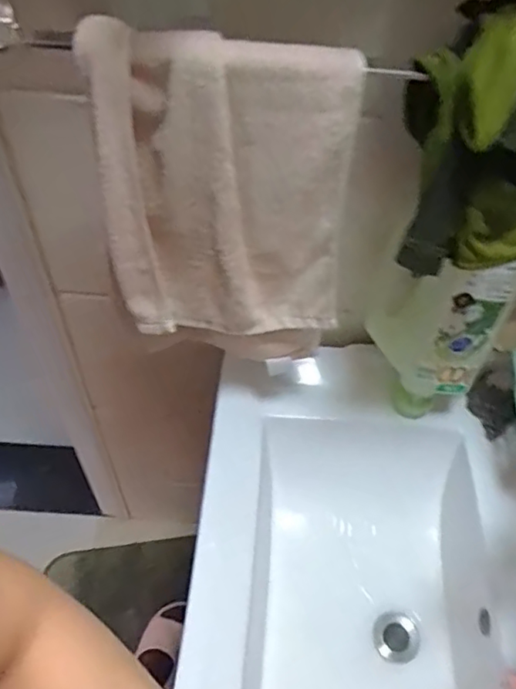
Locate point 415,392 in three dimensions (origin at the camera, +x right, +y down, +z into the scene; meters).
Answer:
(0.210, 0.064, 0.738)

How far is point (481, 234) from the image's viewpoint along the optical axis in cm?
44.2

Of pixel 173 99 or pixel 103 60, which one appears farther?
pixel 173 99

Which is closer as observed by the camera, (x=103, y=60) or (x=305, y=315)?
(x=103, y=60)

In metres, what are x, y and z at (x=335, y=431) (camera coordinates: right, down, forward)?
(0.114, 0.128, 0.813)

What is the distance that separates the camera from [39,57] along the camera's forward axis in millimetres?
473

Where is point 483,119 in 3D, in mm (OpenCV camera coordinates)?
(155, -154, 378)

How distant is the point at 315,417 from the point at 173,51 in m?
0.53

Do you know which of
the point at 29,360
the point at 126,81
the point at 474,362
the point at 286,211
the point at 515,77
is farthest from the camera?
the point at 29,360

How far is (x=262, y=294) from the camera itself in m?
0.62

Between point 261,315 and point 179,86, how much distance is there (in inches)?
10.47

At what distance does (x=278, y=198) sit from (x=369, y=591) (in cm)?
58.5

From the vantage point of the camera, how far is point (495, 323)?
2.215ft

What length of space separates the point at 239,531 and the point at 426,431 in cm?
31.5

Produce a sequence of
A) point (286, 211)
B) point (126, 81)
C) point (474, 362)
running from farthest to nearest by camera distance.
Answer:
point (474, 362) → point (286, 211) → point (126, 81)

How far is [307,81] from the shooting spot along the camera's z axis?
419mm

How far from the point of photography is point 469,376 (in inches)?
28.07

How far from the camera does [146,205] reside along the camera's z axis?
1.700 feet

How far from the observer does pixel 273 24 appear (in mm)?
616

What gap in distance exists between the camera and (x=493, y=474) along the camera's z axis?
765mm

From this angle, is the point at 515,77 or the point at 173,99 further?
the point at 173,99

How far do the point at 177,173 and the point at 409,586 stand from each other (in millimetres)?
633

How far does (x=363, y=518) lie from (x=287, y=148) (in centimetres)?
55.5
